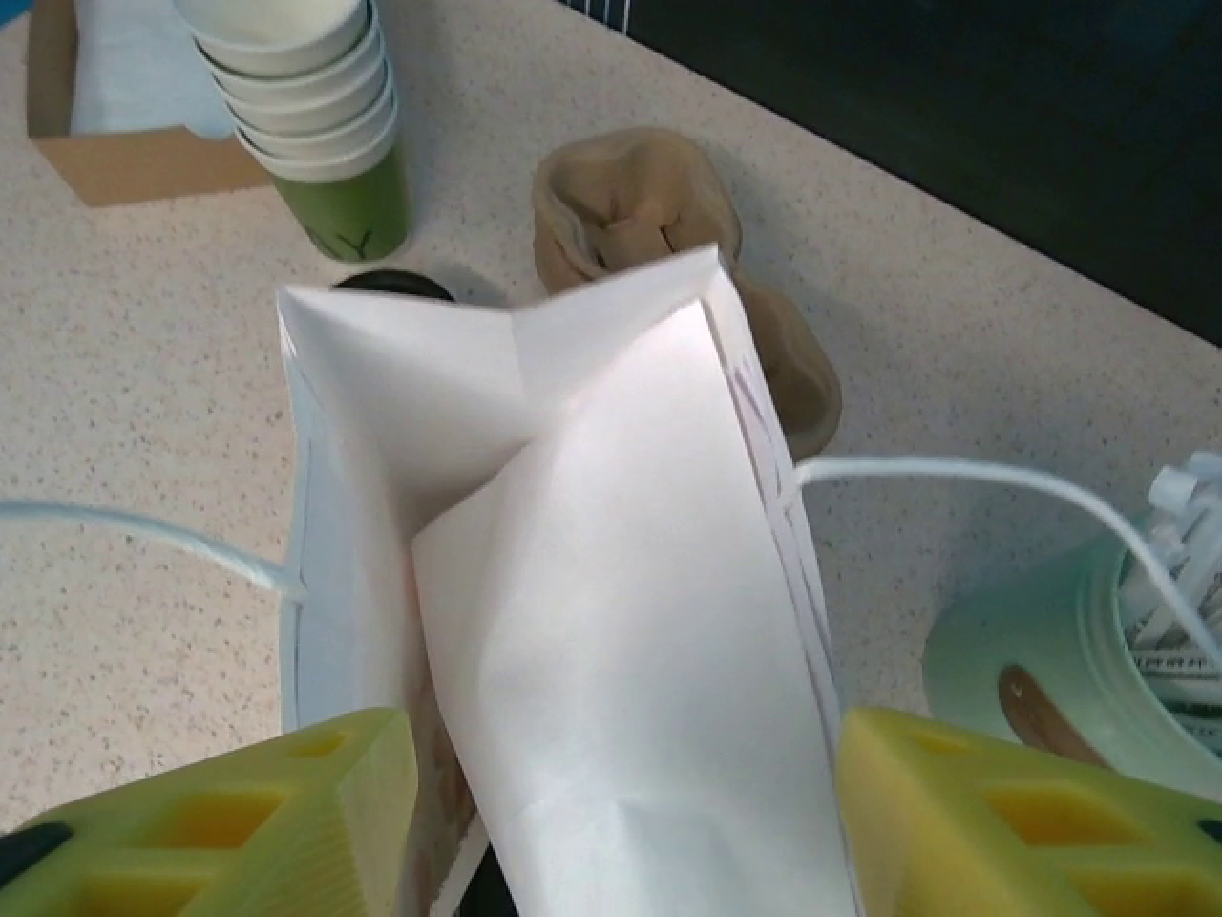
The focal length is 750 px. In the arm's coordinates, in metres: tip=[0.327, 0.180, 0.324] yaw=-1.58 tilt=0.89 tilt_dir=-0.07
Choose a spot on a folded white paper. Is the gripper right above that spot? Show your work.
Folded white paper: at (611, 574)
Where the gripper would land: (595, 772)
Gap right in the image ≈ 0.004 m
Gap up in the image ≈ 0.045 m
Image right, in the arm's axes = (cos(yaw), sin(yaw)) = (cos(-1.58), sin(-1.58)) = (-0.009, -1.000)
Image up, in the arm's axes = (-sin(yaw), cos(yaw)) = (1.000, -0.009)
Move = gap right × image right + gap up × image up = 0.004 × (-0.009, -1.000) + 0.045 × (1.000, -0.009) = (0.045, -0.004) m
Target = tip + move = (0.327, 0.180) + (0.045, -0.004) = (0.372, 0.176) m
Length of the move = √(0.045² + (-0.004)²) = 0.045 m
Lined up (within 0.02 m)? 0.045 ≥ 0.02, so no
